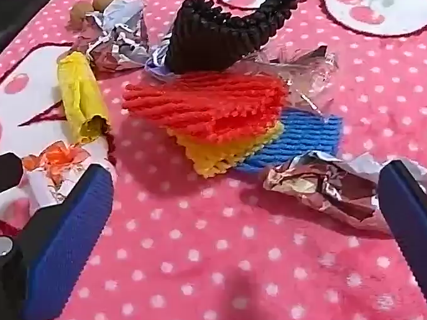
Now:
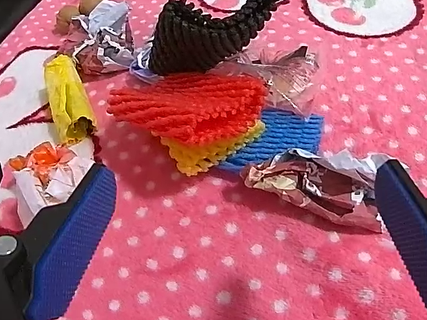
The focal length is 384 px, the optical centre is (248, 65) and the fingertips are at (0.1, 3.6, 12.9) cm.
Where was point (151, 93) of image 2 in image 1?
[168, 91]
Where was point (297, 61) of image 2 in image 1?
[316, 61]
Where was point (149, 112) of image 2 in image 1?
[166, 108]
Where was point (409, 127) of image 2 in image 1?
out of view
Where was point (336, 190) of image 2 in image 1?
[356, 194]
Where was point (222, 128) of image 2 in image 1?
[241, 128]
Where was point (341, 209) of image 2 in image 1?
[361, 213]
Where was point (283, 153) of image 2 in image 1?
[302, 155]
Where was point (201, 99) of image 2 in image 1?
[219, 98]
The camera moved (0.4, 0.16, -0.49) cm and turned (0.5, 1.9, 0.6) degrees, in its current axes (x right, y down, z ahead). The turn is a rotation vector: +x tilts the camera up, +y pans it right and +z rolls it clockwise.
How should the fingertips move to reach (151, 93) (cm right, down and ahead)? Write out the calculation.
Match in image 1: (168, 91)
Lens distortion: small
Without the rotation = (168, 91) rotated by (-0.5, -1.9, -0.6) degrees = (155, 95)
Shift in x = 155 - 151 = 4 px, too small to triangulate
Depth by eye: about 23.4 cm
Right of the camera = (x - centre x) * depth / focal length = (151 - 248) * 23.4 / 384 = -5.9 cm
Down from the camera = (y - centre y) * depth / focal length = (93 - 65) * 23.4 / 384 = 1.7 cm
From the fingertips = (right, down, depth) - fingertips = (-5.9, 1.7, 23.4) - (0.1, 3.6, 12.9) = (-6.0, -1.9, 10.5) cm
Would the fingertips close on that exact spot? no
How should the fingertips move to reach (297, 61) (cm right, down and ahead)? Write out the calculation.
Match in image 1: (316, 61)
Lens distortion: small
Without the rotation = (316, 61) rotated by (-0.5, -1.9, -0.6) degrees = (303, 64)
Shift in x = 303 - 297 = 6 px, too small to triangulate
Depth by eye: about 26.1 cm
Right of the camera = (x - centre x) * depth / focal length = (297 - 248) * 26.1 / 384 = 3.3 cm
Down from the camera = (y - centre y) * depth / focal length = (61 - 65) * 26.1 / 384 = -0.3 cm
From the fingertips = (right, down, depth) - fingertips = (3.3, -0.3, 26.1) - (0.1, 3.6, 12.9) = (3.2, -3.9, 13.2) cm
Would the fingertips close on that exact spot? no
